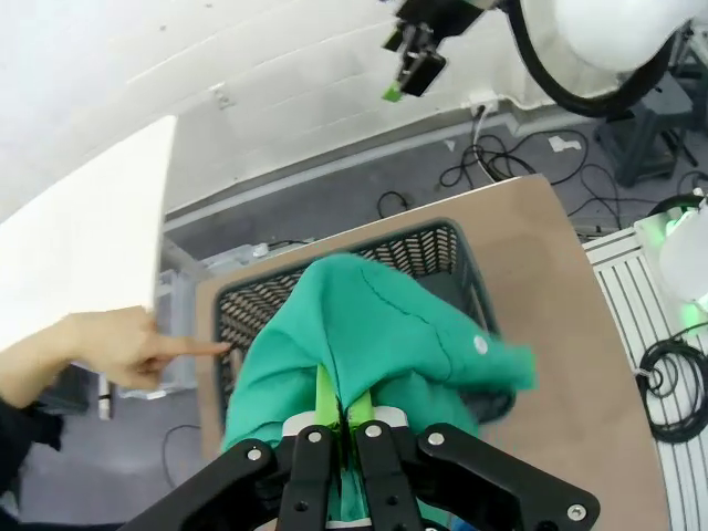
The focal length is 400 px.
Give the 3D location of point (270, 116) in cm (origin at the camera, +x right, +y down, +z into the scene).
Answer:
(-34.8, -63.7, 157.6)

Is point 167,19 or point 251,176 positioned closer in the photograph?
point 167,19

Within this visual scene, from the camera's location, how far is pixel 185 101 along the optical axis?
1.399 m

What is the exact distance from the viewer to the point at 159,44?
1.148 metres

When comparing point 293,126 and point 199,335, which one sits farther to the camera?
point 293,126

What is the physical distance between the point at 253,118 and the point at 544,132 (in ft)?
4.243

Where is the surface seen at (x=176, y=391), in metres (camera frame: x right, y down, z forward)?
(-0.737, 0.511, 1.502)

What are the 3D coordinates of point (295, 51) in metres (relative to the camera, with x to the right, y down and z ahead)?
(-0.211, -0.798, 1.315)

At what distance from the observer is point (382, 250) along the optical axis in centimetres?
46.3

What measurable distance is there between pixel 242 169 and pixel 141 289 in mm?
1246

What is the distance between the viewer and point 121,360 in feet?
1.128

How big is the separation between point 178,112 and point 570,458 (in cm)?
167.0

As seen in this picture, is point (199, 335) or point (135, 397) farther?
point (135, 397)

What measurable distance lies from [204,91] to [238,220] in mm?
682

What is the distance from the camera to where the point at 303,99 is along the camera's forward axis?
152.2cm

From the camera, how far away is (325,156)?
1.828m

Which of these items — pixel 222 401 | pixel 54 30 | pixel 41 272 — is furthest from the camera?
pixel 54 30

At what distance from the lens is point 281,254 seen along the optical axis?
62.8cm

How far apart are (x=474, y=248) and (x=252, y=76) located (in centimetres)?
122.4

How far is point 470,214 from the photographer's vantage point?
56.8 cm

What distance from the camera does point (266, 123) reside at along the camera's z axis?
5.248 feet

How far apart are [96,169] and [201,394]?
29.66 inches

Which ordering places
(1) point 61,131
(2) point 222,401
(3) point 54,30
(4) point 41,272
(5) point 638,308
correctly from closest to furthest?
(2) point 222,401 → (5) point 638,308 → (4) point 41,272 → (3) point 54,30 → (1) point 61,131
